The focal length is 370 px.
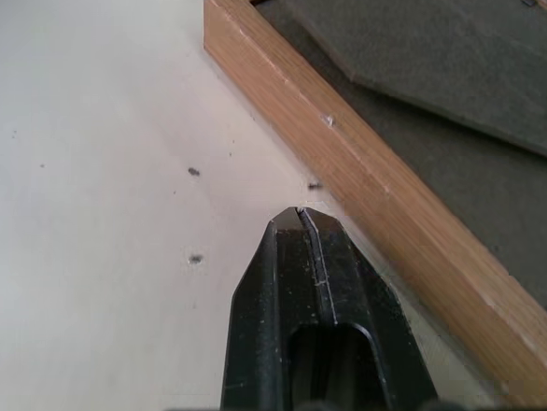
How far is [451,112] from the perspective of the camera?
0.109 meters

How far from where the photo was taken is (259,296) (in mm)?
64

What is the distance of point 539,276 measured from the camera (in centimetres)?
9.8

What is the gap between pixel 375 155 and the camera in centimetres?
10.0

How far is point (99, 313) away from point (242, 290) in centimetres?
4.8

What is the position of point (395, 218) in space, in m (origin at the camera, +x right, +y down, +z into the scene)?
(0.032, 0.003, 0.096)

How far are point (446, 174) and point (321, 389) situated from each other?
0.073 m

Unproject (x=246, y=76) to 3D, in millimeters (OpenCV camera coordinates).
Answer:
(-9, -42, 117)

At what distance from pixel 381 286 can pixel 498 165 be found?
0.072 metres

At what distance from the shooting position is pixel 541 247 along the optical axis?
0.103m

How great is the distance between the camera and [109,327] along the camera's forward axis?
9.1cm

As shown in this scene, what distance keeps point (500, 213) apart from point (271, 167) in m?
0.068

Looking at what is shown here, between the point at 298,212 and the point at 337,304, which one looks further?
the point at 298,212

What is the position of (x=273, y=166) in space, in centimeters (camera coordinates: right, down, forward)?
(0.0, -1.2, 11.4)

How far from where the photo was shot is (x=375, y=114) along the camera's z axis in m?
0.112

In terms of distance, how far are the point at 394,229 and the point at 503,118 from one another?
0.056 metres

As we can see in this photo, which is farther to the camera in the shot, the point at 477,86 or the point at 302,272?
the point at 477,86

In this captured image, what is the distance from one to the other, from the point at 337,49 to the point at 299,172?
39mm

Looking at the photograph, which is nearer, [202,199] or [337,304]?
[337,304]

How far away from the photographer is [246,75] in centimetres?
11.7

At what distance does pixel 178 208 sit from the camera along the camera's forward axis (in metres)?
0.109
